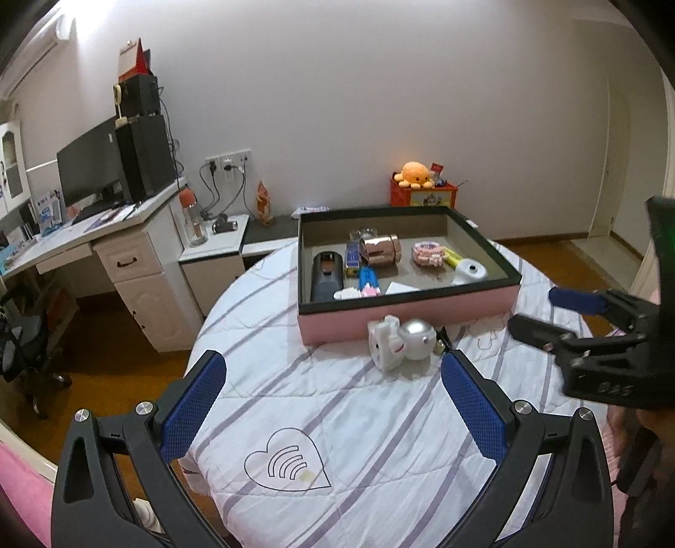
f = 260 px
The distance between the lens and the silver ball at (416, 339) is 231 mm.
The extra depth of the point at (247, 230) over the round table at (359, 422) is 1034 mm.
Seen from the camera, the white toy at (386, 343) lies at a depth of 227 mm.
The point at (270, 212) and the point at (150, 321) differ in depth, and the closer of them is the point at (150, 321).
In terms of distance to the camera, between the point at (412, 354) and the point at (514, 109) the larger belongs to the point at (514, 109).
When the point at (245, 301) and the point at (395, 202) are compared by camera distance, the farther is the point at (395, 202).
